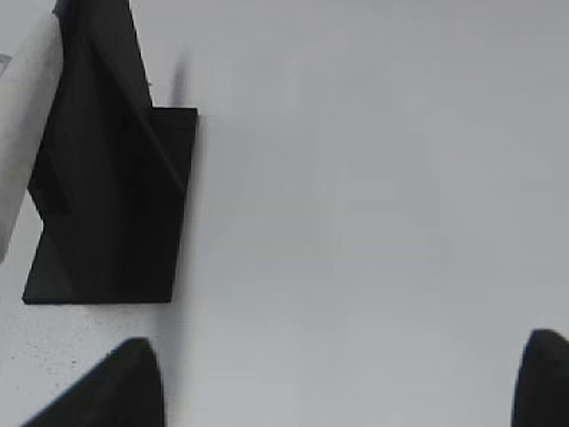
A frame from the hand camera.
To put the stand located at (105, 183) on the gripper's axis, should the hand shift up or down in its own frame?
down
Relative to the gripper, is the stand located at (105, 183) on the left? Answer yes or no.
yes
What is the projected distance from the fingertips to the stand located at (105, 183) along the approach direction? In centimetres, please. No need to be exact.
roughly 25 centimetres
